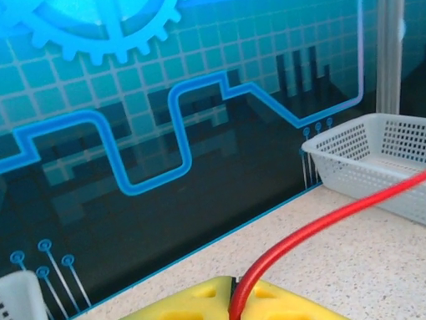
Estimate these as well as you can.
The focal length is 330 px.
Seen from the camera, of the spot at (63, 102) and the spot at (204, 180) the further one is the spot at (204, 180).
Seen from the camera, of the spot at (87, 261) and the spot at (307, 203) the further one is the spot at (307, 203).
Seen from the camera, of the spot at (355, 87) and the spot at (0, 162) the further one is the spot at (355, 87).
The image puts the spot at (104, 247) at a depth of 53.1 cm.
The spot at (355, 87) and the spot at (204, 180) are 43.7 cm apart.
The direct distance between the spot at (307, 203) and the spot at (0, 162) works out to 53.4 cm.
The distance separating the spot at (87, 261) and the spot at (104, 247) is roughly 3.4 cm.
